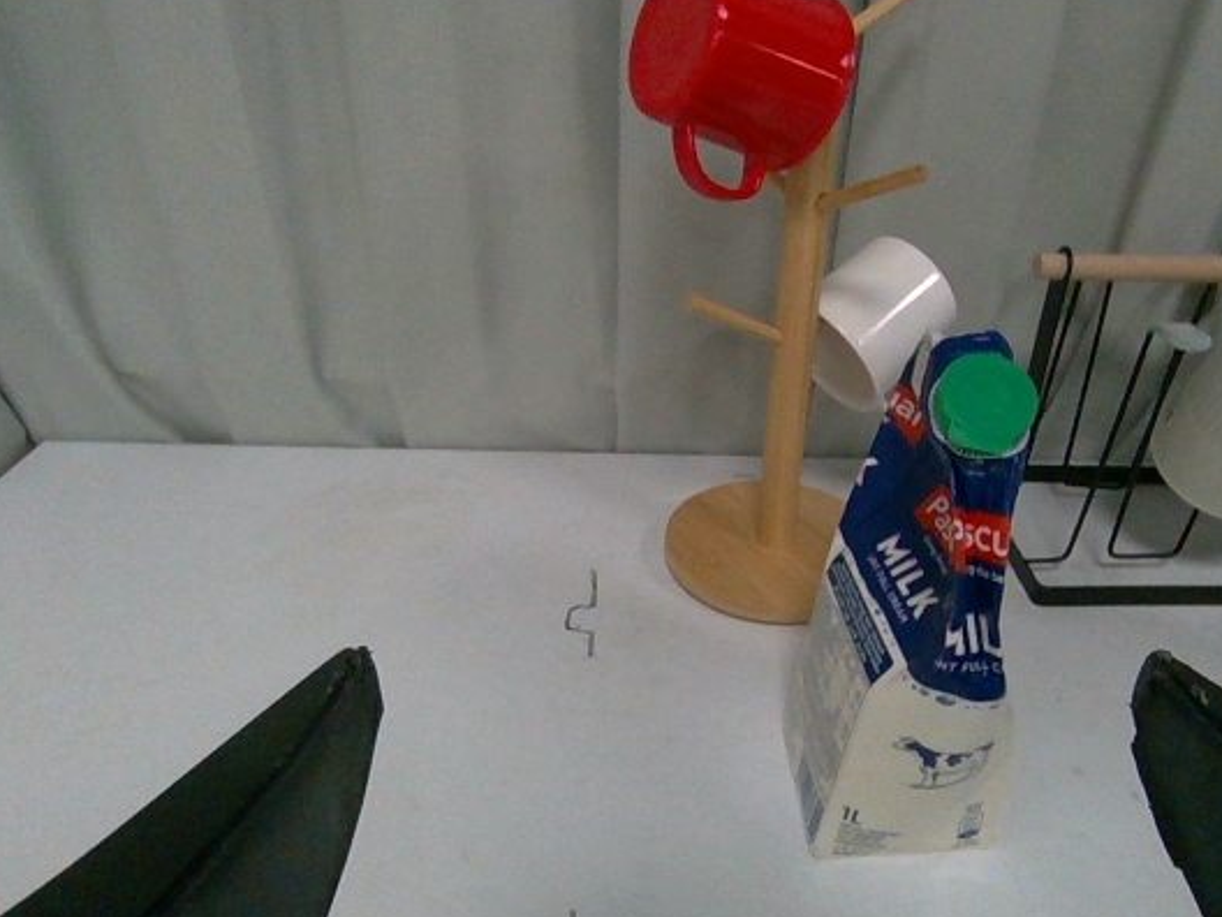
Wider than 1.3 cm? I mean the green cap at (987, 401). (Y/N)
Y

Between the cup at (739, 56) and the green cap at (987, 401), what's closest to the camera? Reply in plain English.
Looking at the cup at (739, 56) and the green cap at (987, 401), the camera sits closer to the green cap.

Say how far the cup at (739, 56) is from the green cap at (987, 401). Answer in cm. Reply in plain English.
Between the cup at (739, 56) and the green cap at (987, 401), the distance is 17.2 cm.

